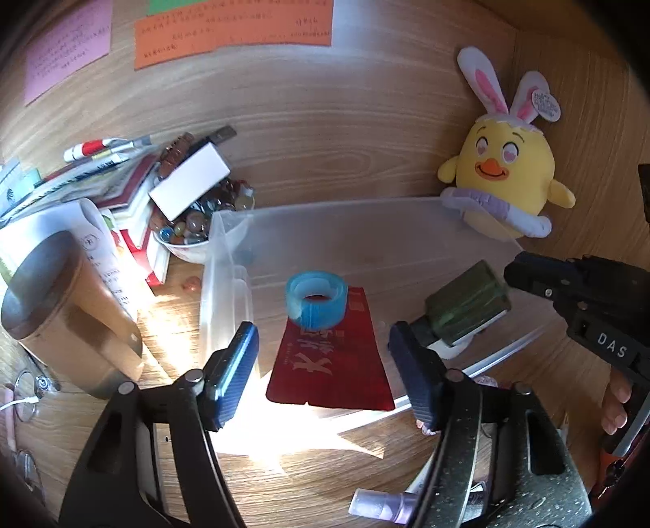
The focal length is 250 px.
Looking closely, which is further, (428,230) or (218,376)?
(428,230)

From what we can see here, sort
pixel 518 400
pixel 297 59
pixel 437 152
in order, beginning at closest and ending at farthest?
pixel 518 400, pixel 297 59, pixel 437 152

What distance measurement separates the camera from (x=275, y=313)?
208 mm

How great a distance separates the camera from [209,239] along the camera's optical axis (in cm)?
15.6

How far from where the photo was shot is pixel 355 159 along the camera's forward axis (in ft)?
0.991

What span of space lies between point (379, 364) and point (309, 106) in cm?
26.1

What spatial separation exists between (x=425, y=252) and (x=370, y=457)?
0.217 metres

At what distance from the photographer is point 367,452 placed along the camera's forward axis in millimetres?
130

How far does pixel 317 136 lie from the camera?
0.876ft

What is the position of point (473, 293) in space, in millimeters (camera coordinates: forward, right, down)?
(131, 90, 19)

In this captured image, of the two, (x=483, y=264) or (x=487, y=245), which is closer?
(x=483, y=264)

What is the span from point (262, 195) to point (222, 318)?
0.636 feet

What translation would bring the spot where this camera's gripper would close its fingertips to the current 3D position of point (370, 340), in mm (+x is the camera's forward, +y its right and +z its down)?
(2, 25, 9)

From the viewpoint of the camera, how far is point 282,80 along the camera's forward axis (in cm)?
20.9

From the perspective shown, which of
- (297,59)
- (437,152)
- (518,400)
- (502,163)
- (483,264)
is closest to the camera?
(518,400)

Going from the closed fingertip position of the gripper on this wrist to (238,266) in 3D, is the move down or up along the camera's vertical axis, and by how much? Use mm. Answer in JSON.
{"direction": "up", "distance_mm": 32}

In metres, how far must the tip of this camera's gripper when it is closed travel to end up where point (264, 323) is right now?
0.088

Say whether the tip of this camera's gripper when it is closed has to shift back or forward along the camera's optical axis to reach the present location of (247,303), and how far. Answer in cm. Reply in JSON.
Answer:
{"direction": "forward", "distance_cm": 7.6}

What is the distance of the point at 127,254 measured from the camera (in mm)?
166

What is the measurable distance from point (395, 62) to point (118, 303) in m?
0.381

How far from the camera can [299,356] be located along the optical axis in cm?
11.4

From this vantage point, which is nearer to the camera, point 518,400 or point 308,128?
point 518,400

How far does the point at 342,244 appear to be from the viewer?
231 millimetres

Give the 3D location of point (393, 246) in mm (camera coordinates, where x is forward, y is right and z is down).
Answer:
(251, 70, -17)

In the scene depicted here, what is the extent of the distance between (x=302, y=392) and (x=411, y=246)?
21.0 cm

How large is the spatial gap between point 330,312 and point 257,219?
0.099m

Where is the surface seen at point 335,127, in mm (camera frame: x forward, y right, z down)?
(265, 13, -161)
